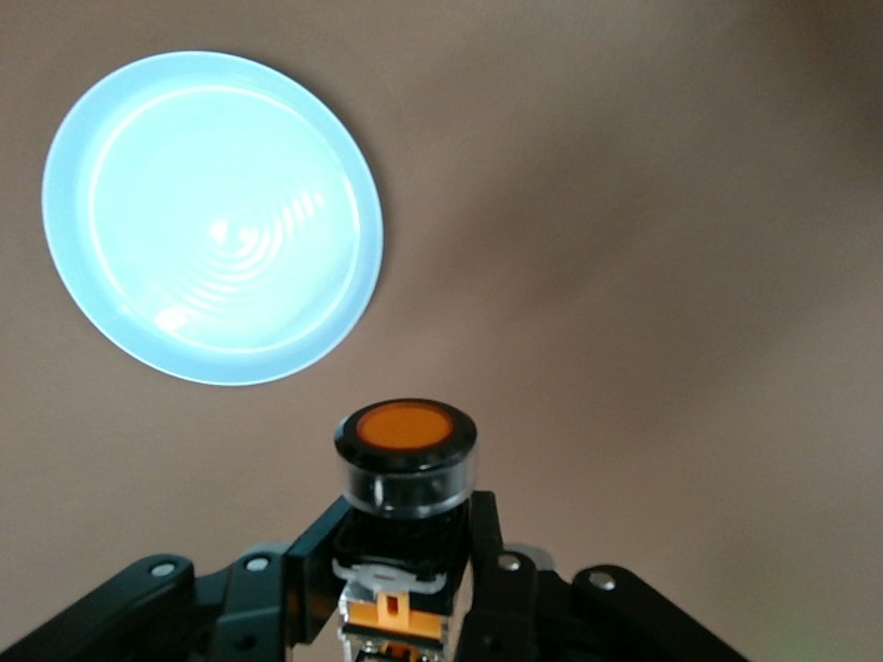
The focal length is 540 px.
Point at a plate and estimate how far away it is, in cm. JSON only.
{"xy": [213, 221], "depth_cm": 31.1}
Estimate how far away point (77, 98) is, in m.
0.291
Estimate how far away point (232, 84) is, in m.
0.286
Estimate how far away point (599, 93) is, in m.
0.312
